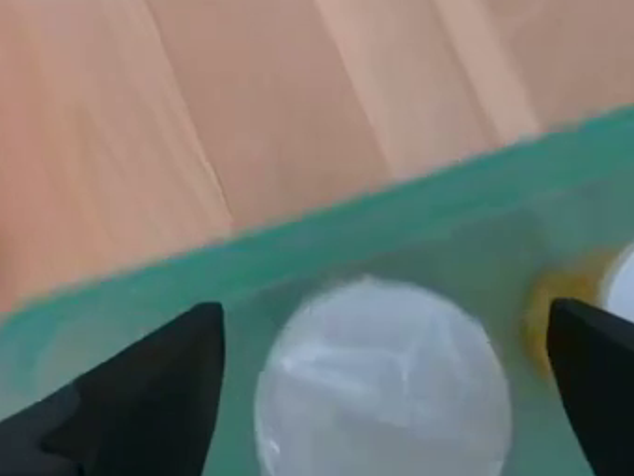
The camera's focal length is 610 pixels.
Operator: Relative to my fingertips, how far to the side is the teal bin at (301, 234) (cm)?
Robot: About 2.1 cm to the left, I think.
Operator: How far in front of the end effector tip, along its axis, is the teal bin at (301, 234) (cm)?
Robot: 6.6 cm in the pointing direction.
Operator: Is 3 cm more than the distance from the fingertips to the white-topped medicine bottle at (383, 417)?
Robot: Yes.
